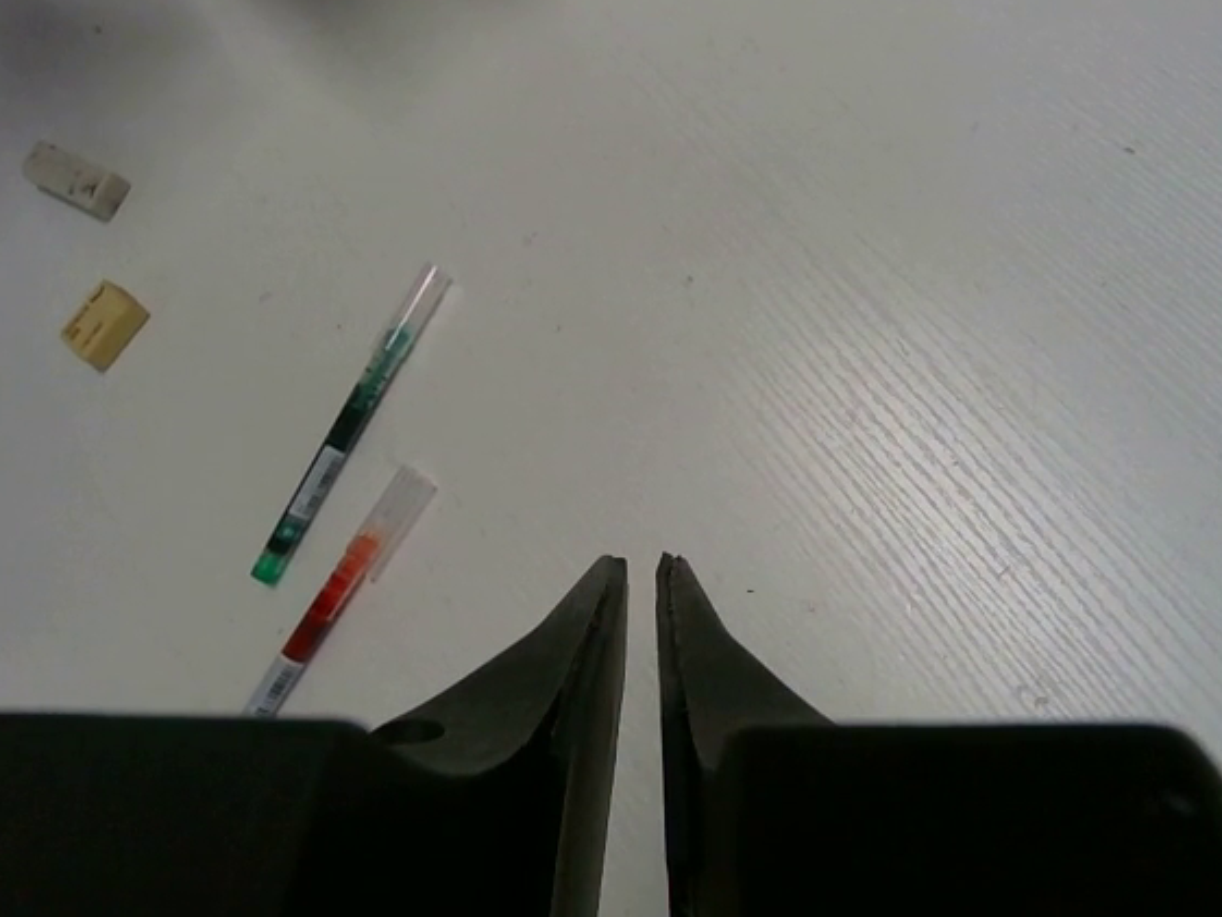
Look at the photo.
I'm trying to figure out if the red pen @ (x=408, y=493) or the tiny grey block @ (x=55, y=170) is closer to the camera. Which?
(A) the tiny grey block
(B) the red pen
(B)
What's the actual width across the tiny tan block @ (x=114, y=316) (millimetres)?
24 millimetres.
Quick one: depth of the tiny tan block @ (x=114, y=316)?
(A) 128 millimetres
(B) 628 millimetres
(C) 370 millimetres
(D) 218 millimetres
(C)
Distance of the thin green pen @ (x=404, y=329) from the lens?
(A) 342 millimetres
(B) 663 millimetres
(A)
